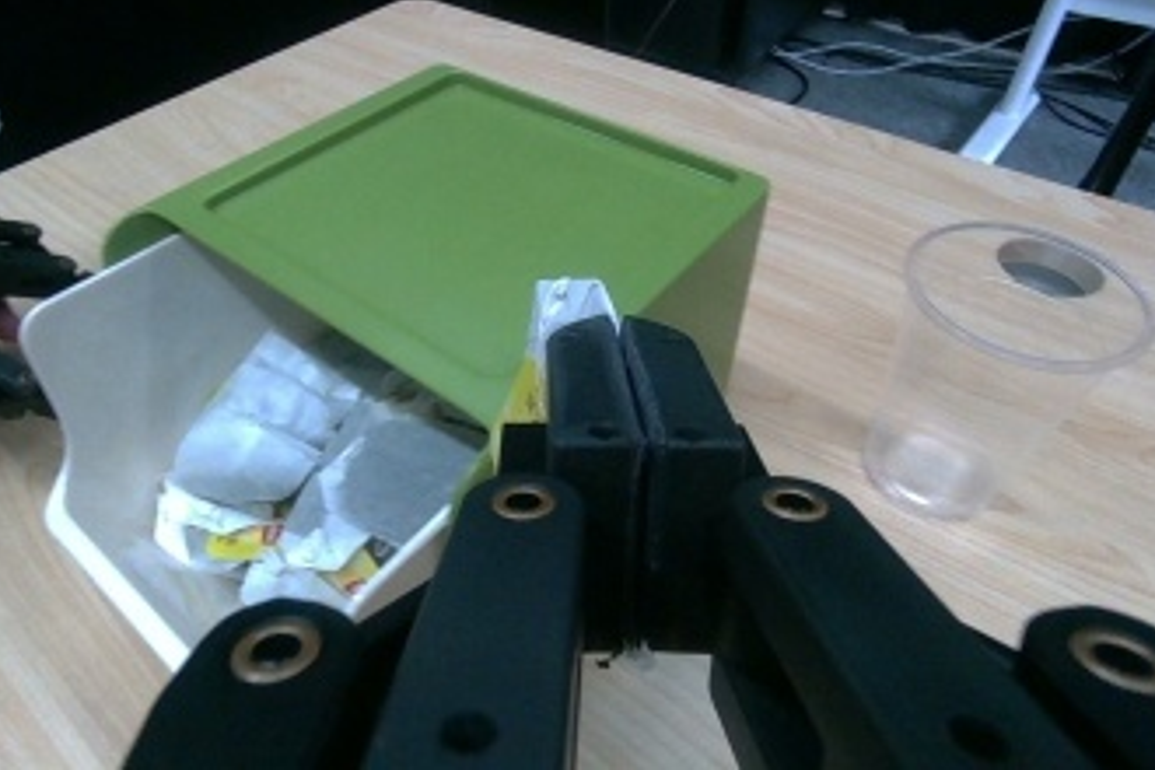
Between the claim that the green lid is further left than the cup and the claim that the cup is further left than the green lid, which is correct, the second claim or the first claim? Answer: the first claim
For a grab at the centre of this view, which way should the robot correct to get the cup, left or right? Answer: right
